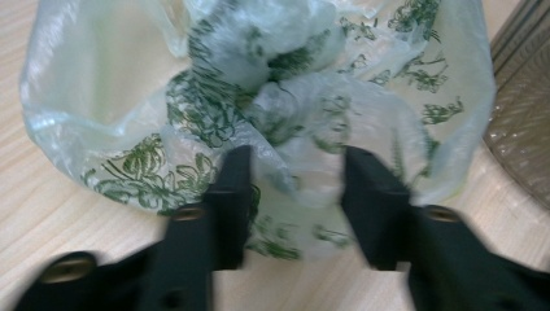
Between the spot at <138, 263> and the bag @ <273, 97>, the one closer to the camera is the spot at <138, 263>.
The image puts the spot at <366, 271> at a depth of 14.2 centimeters.
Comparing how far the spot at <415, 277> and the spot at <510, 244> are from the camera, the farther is the spot at <510, 244>.
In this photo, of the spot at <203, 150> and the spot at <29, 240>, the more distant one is the spot at <29, 240>.
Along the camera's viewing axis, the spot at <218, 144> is 12.9 centimeters out.
